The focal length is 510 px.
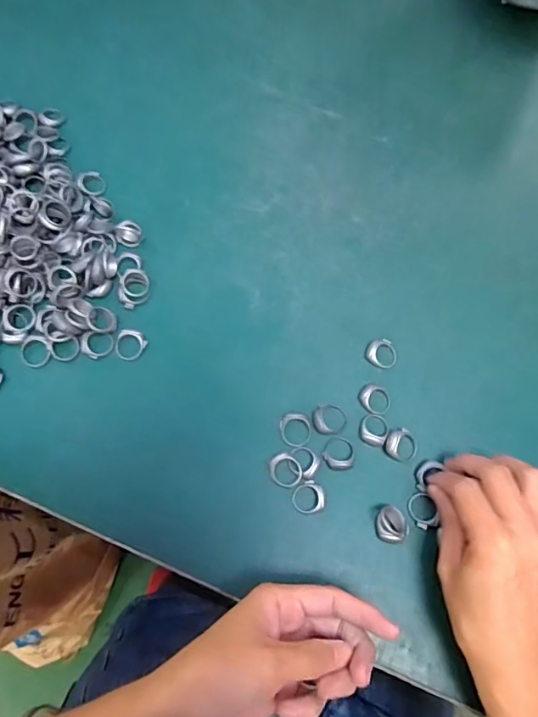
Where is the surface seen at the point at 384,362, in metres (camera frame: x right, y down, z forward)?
(0.089, 0.003, 0.390)

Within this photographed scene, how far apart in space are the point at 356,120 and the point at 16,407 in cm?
38.6

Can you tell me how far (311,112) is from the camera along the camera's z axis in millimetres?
478

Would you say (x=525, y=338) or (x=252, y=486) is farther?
(x=525, y=338)

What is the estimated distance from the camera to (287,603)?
0.970ft

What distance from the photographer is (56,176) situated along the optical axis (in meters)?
0.431

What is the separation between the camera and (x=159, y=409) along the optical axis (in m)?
0.377

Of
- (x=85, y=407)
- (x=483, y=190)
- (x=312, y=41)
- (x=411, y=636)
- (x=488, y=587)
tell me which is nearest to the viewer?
(x=488, y=587)

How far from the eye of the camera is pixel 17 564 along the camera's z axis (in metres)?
0.491

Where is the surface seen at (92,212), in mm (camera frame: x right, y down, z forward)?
(-147, -122, 423)

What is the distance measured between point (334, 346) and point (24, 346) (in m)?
0.237

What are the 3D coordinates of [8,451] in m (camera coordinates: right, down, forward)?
(-0.187, 0.067, 0.365)

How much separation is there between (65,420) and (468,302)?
0.329 m

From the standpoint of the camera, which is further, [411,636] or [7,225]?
[7,225]

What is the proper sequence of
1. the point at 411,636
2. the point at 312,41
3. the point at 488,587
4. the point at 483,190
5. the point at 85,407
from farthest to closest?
the point at 312,41 → the point at 483,190 → the point at 85,407 → the point at 411,636 → the point at 488,587

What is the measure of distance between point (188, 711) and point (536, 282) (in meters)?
0.395

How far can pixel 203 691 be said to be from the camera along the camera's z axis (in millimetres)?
260

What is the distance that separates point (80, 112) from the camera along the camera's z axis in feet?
1.535

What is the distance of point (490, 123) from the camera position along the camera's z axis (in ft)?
1.552

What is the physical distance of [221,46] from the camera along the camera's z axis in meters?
0.495

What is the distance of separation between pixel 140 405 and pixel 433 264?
261mm

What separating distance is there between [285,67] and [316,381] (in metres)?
0.318

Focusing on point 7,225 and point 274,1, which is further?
point 274,1
